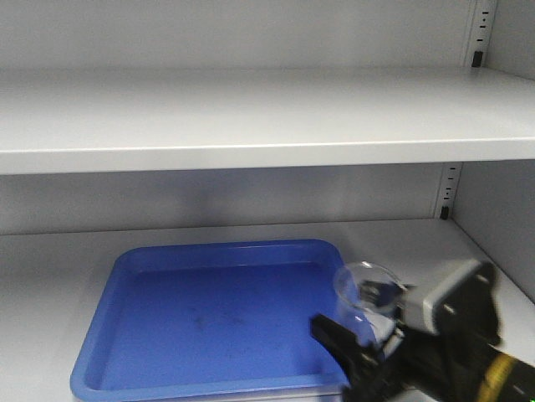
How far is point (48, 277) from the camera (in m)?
0.616
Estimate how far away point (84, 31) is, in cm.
60.7
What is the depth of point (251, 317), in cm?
54.0
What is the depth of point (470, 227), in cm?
71.7
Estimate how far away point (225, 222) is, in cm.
76.3
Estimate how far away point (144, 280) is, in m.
0.611
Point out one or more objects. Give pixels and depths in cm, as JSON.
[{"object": "black shelf support clip", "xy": [478, 56], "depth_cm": 65.6}, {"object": "blue plastic tray", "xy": [232, 319], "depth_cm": 53.8}, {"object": "black lower shelf clip", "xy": [445, 209], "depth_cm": 78.1}]
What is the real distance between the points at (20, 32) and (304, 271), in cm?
54.5
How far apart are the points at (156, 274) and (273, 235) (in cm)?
21.4
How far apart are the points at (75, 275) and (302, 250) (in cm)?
34.8
